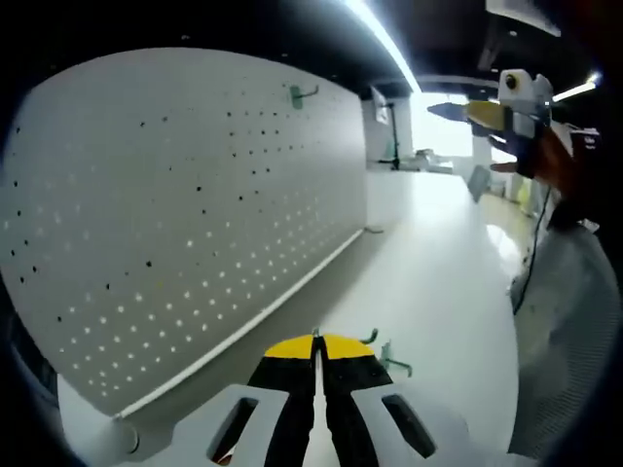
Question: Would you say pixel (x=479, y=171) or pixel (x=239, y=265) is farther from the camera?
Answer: pixel (x=479, y=171)

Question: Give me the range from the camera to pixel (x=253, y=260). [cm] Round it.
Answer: 27 cm

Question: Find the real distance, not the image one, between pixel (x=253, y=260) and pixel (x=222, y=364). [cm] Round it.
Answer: 15 cm

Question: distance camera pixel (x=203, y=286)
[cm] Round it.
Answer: 21 cm

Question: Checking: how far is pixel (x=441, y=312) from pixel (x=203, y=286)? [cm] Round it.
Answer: 32 cm

